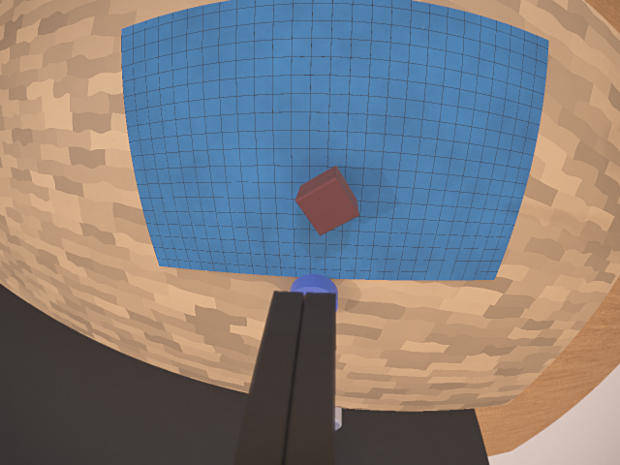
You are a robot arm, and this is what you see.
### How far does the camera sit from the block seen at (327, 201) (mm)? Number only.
202

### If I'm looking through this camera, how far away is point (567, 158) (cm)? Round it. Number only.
19

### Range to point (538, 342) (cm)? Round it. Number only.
32

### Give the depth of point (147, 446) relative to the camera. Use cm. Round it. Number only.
38

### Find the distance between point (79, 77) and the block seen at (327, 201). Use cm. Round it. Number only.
29

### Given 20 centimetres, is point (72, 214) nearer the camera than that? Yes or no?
No

